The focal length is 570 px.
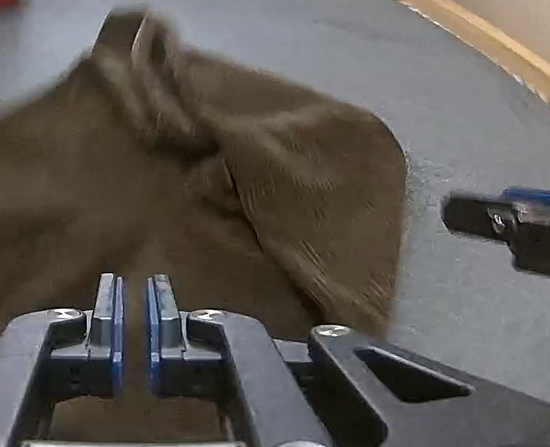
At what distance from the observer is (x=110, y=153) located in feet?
1.823

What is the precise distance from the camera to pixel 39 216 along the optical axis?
45.2 centimetres

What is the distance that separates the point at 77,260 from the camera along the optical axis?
1.393ft

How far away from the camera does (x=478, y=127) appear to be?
34.22 inches

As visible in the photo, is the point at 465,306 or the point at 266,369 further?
the point at 465,306

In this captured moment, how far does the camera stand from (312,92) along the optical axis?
0.706 meters

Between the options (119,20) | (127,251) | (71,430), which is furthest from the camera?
(119,20)

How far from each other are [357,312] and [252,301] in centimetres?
8.8

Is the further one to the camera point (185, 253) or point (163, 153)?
point (163, 153)

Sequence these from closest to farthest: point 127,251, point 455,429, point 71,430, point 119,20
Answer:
point 455,429, point 71,430, point 127,251, point 119,20

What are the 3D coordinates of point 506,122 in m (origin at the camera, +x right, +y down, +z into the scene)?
(0.402, -0.156, 0.918)

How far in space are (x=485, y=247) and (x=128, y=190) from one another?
0.402m

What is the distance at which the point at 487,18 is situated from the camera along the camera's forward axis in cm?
148.8

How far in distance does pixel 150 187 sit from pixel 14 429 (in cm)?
47.4

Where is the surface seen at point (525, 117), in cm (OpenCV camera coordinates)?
(45.9, -17.0, 95.5)

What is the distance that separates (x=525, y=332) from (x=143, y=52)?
52.3 centimetres

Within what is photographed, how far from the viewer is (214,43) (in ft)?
2.817

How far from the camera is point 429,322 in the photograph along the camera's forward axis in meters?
0.526

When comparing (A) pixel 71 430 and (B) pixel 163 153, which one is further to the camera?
(B) pixel 163 153

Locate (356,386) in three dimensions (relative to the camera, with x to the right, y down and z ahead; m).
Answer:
(0.013, 0.025, 0.085)

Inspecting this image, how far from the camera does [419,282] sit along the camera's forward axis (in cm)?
56.4

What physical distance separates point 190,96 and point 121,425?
37.4 cm

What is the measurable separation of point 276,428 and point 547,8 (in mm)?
1563
